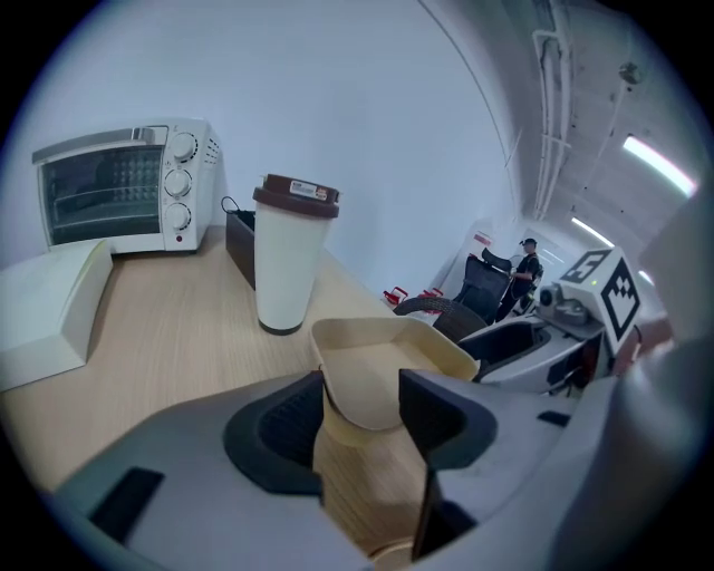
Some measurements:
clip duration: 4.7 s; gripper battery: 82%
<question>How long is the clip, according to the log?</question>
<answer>4.7 s</answer>
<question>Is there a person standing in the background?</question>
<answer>Yes, there is one.</answer>
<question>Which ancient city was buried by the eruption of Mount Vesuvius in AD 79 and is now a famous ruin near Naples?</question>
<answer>Pompeii</answer>
<question>Ranking point (431, 244) and the brown lid at pixel (296, 197) by distance from the camera, which comes out farther?</question>
<answer>point (431, 244)</answer>
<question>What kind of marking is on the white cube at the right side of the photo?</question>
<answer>It has black-and-white square patterns that look like fiducial markers.</answer>
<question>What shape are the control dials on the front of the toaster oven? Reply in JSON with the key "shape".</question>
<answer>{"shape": "round"}</answer>
<question>Seen from the camera, which is farther off, point (495, 167) or point (287, 247)?</question>
<answer>point (495, 167)</answer>
